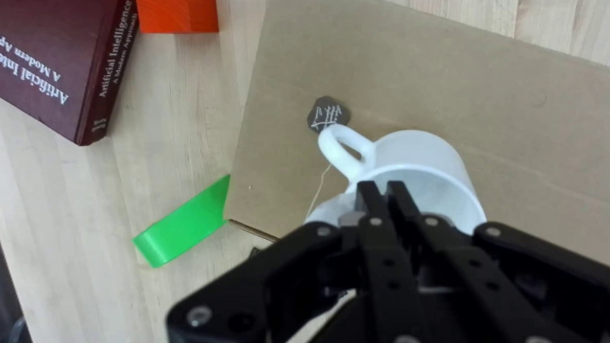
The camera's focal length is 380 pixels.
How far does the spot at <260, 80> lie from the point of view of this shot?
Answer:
0.288 m
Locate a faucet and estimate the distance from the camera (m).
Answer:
I'd need a view that shows the faucet, and this one doesn't.
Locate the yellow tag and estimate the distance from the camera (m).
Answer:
I'd need a view that shows the yellow tag, and this one doesn't.
